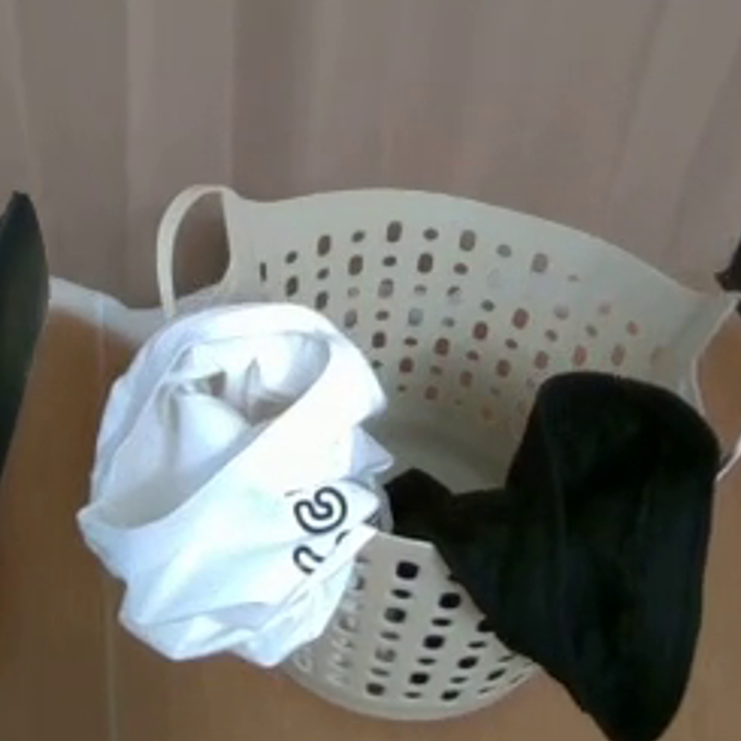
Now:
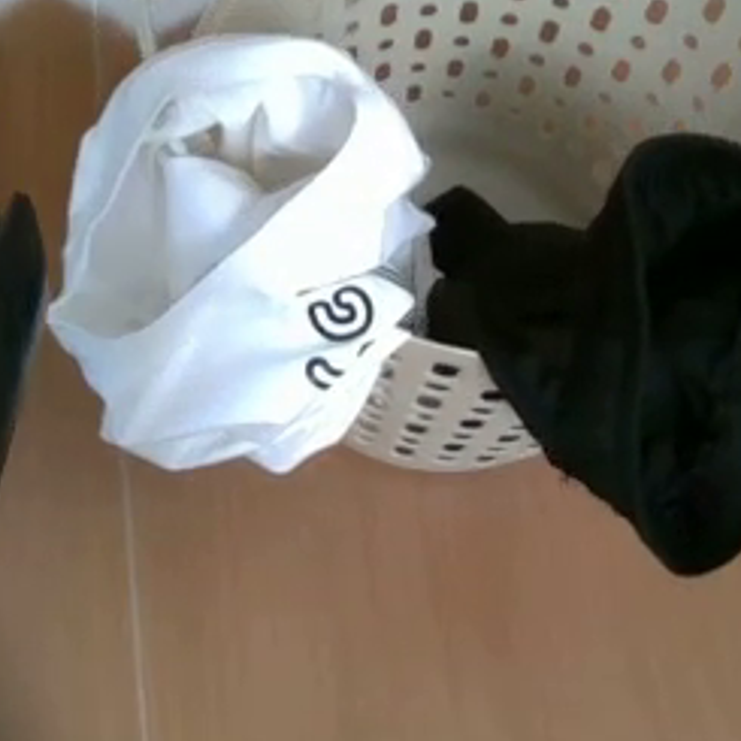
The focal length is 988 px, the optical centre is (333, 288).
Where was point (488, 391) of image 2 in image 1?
[445, 594]
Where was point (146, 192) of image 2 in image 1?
[163, 422]
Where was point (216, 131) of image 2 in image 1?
[220, 377]
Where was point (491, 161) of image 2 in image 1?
[441, 449]
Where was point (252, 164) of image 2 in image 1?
[246, 407]
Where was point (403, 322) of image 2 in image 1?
[371, 519]
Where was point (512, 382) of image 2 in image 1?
[463, 566]
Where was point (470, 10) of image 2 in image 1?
[416, 315]
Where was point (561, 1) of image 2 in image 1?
[488, 305]
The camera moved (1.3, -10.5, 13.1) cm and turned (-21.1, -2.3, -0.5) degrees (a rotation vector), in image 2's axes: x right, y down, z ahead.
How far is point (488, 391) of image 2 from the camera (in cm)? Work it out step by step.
Same point in image 1: (445, 594)
Lens distortion: small
Corrected for the turn = (445, 594) rotated by (21.1, 2.3, 0.5) degrees = (479, 222)
Shift in y = 222 - 391 = -169 px
Pixels from centre = 222 - 288 = -66 px
Depth = (focal length × move down - pixels from centre × move ahead) / shift = (988 × (-10.5) - (-66) × 13.1) / (-169) = (-10374 - (-864.6)) / (-169) = -9509.4 / (-169) = 56.3 cm
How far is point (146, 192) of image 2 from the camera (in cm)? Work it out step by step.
Same point in image 1: (163, 422)
Lens distortion: small
Corrected for the turn = (163, 422) rotated by (21.1, 2.3, 0.5) degrees = (202, 52)
Shift in y = 52 - 192 = -140 px
Pixels from centre = 52 - 288 = -236 px
Depth = (focal length × move down - pixels from centre × move ahead) / shift = (988 × (-10.5) - (-236) × 13.1) / (-140) = (-10374 - (-3091.6)) / (-140) = -7282.4 / (-140) = 52.0 cm
